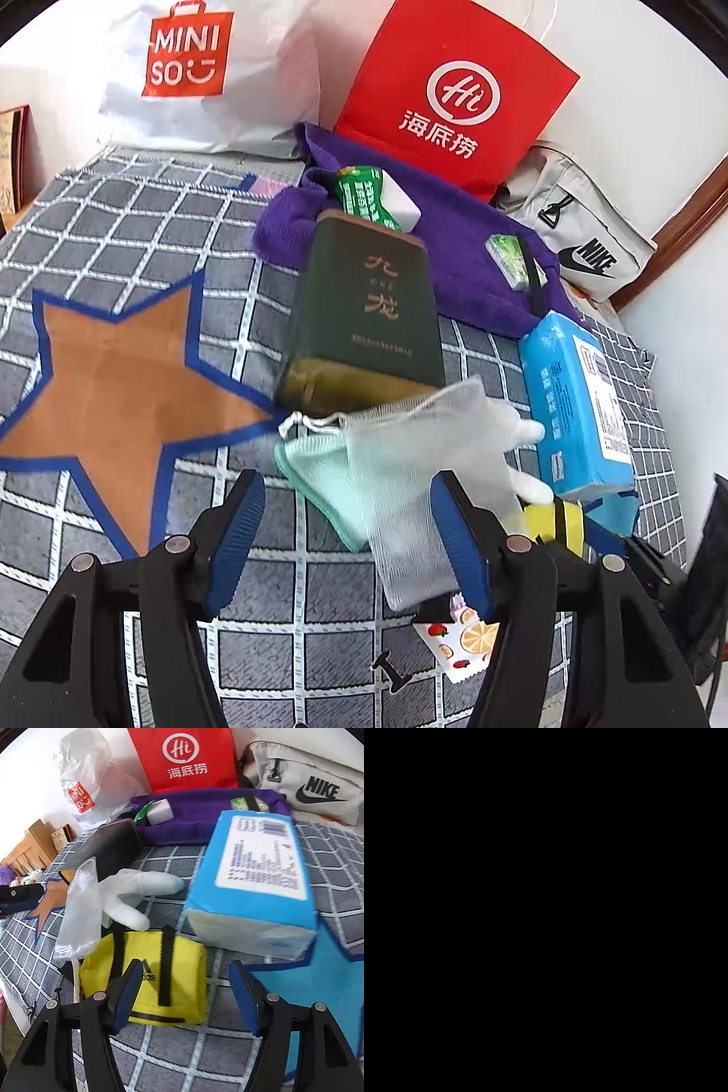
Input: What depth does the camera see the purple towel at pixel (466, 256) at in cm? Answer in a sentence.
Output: From where the picture was taken, the purple towel at pixel (466, 256) is about 36.2 cm away.
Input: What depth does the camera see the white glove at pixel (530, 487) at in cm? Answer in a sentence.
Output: The camera is separated from the white glove at pixel (530, 487) by 18.6 cm.
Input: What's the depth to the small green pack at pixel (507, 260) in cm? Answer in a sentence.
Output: In camera coordinates, the small green pack at pixel (507, 260) has a depth of 37.0 cm.
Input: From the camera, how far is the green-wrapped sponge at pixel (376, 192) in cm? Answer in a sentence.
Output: The green-wrapped sponge at pixel (376, 192) is at a depth of 28.7 cm.
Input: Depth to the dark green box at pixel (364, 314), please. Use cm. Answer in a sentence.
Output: The dark green box at pixel (364, 314) has a depth from the camera of 16.7 cm.
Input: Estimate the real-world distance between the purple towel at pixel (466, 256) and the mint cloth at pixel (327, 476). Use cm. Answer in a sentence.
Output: The direct distance between the purple towel at pixel (466, 256) and the mint cloth at pixel (327, 476) works out to 29.6 cm.
